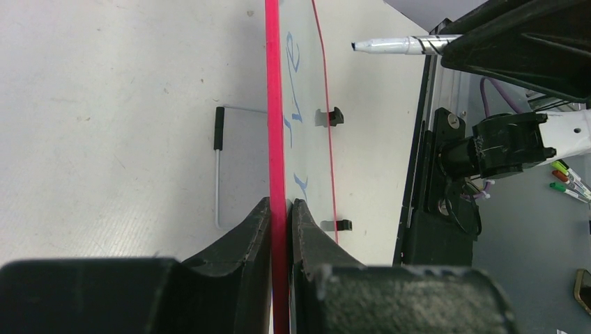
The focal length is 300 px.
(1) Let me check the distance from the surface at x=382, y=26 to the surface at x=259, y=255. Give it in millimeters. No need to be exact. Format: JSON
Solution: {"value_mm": 546}
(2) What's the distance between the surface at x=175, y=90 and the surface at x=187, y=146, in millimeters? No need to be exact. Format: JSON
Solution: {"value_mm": 70}
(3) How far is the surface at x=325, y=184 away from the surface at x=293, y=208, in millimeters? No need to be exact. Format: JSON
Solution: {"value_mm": 282}
